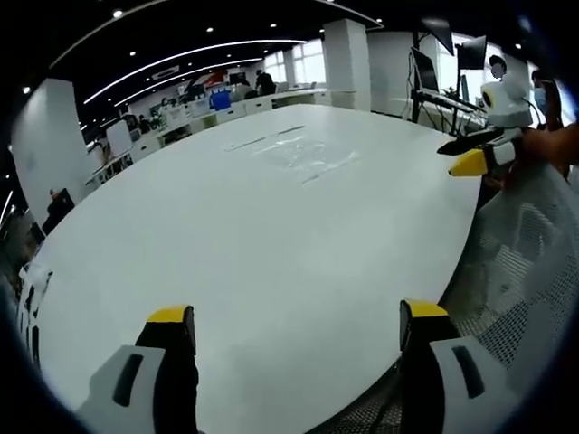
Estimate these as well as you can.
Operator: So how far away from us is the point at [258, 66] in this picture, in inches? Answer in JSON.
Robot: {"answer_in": 226.5}
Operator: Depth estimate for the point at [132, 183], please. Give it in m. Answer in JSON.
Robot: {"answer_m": 0.504}
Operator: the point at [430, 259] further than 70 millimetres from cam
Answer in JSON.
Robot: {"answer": true}
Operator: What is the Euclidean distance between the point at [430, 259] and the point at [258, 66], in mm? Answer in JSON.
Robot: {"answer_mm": 8370}
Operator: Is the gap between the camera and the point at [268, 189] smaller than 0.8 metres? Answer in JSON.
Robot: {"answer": true}
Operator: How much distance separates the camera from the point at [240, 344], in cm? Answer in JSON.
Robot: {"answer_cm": 13.5}
